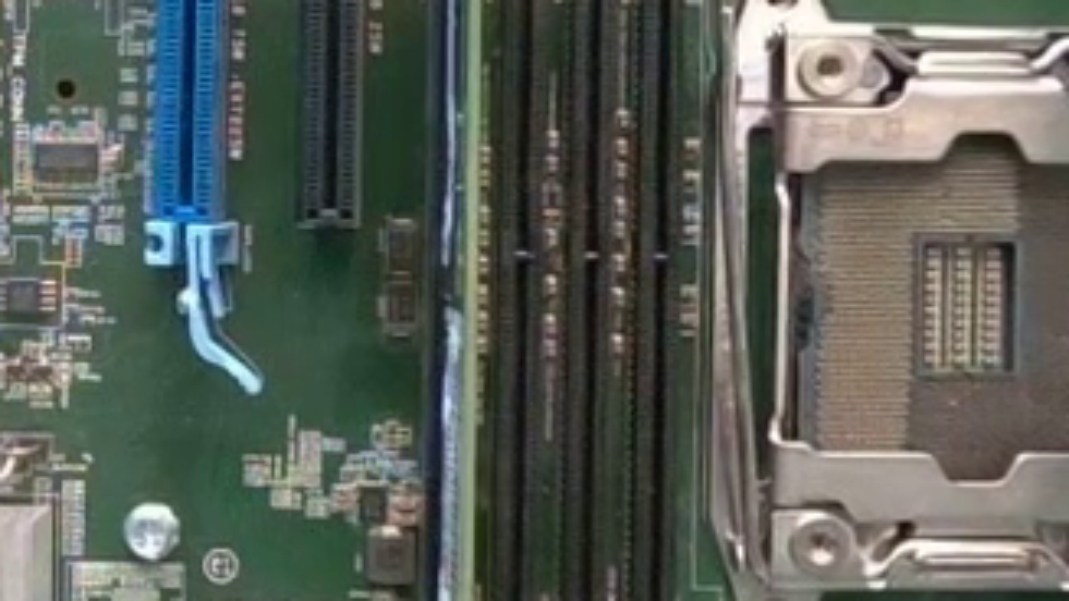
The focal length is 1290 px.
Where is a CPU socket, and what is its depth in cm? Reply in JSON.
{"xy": [966, 308], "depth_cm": 19.4}
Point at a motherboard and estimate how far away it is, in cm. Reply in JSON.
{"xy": [289, 47], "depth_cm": 19.4}
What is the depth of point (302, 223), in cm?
18.9
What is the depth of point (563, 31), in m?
0.194
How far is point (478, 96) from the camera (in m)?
0.190
